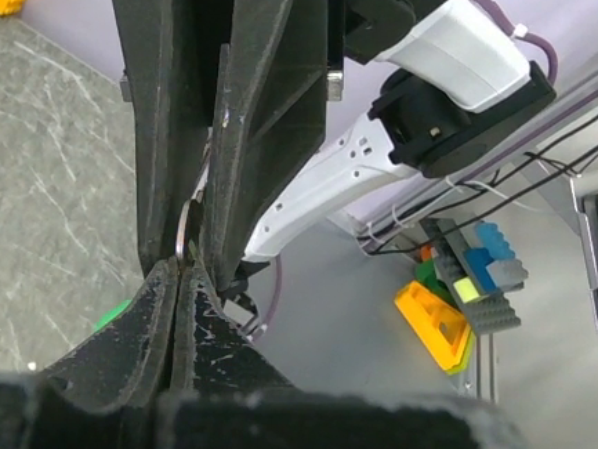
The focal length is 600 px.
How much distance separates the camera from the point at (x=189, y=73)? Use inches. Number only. 6.4
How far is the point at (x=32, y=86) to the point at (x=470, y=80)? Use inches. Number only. 22.5
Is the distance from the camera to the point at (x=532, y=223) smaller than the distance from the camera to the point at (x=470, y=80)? No.
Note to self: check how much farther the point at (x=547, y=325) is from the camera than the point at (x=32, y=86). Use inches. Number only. 23.7
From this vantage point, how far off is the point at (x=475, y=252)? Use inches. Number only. 36.4
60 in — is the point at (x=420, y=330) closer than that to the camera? Yes.
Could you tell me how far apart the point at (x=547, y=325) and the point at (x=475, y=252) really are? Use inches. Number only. 20.7
